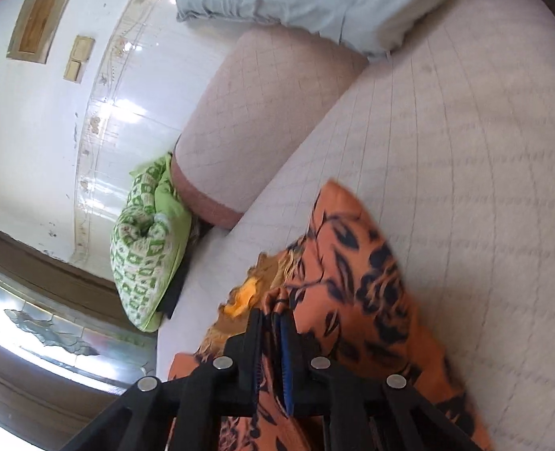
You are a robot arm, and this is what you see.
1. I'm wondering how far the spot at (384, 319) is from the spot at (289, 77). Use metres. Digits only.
0.388
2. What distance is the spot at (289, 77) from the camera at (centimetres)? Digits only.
36.1
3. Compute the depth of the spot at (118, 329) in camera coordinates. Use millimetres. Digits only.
948
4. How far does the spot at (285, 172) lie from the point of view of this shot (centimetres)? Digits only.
41.5
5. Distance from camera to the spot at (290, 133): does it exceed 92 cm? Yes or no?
No.
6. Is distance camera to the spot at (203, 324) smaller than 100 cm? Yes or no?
Yes.
